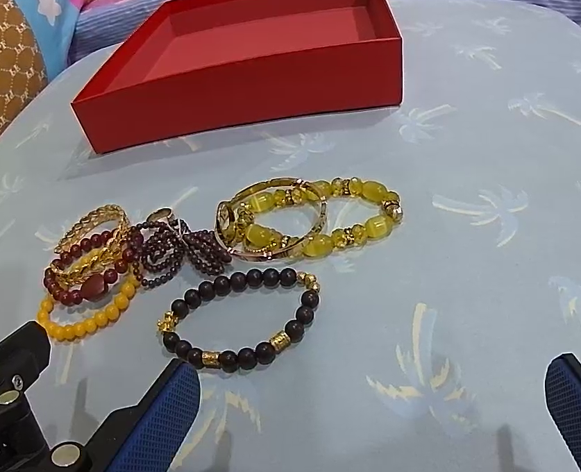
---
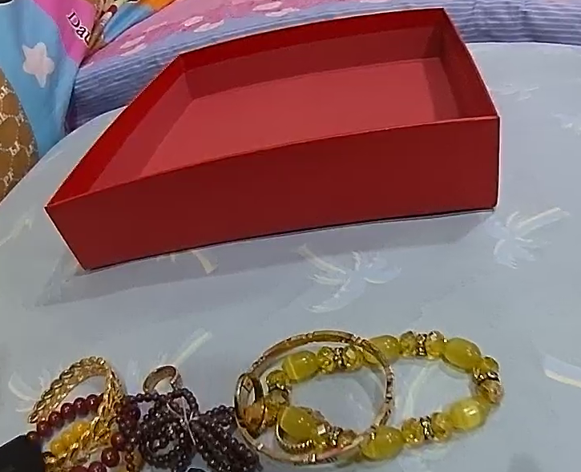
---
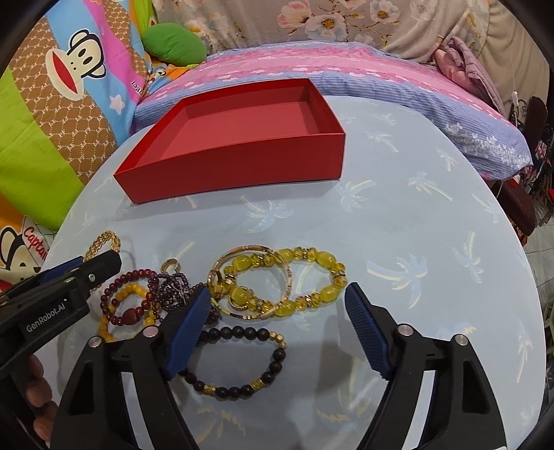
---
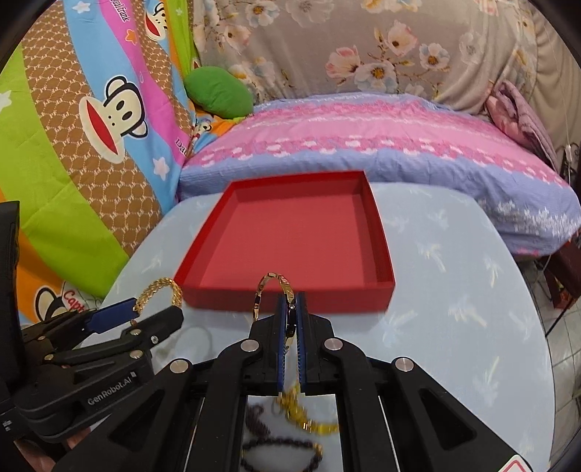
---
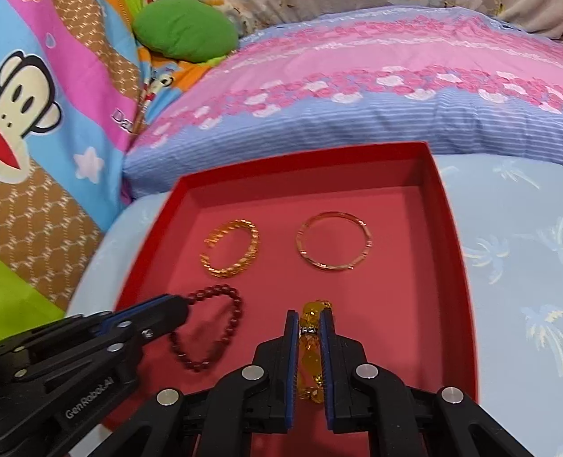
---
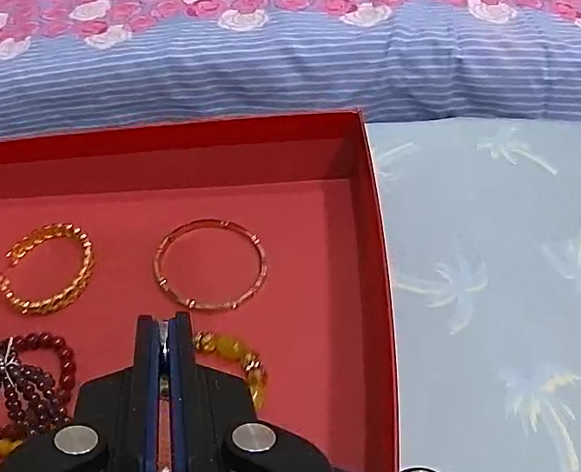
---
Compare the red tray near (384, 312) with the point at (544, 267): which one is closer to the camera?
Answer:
That's the red tray near (384, 312).
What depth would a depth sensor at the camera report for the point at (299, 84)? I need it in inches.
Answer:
The depth is 14.1 in.
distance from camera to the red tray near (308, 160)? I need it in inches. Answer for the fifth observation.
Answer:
Its depth is about 9.2 in.
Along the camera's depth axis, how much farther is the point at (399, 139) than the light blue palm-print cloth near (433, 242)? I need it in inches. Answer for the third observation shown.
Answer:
My estimate is 3.7 in.
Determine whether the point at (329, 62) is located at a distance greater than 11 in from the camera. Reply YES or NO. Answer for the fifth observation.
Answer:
YES.
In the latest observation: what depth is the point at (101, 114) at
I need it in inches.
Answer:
Around 15.0 in.
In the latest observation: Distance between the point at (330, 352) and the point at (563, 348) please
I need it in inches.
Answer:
roughly 4.5 in
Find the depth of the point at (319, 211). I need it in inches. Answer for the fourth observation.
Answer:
I'd say 14.6 in.
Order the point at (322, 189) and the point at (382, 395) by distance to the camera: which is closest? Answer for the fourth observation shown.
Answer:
The point at (382, 395) is closer to the camera.
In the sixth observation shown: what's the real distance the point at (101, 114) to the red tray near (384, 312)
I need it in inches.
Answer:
Close to 10.9 in.
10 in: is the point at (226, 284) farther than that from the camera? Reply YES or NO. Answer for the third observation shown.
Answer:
NO.
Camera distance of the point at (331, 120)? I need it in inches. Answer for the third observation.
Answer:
Maybe 7.7 in.
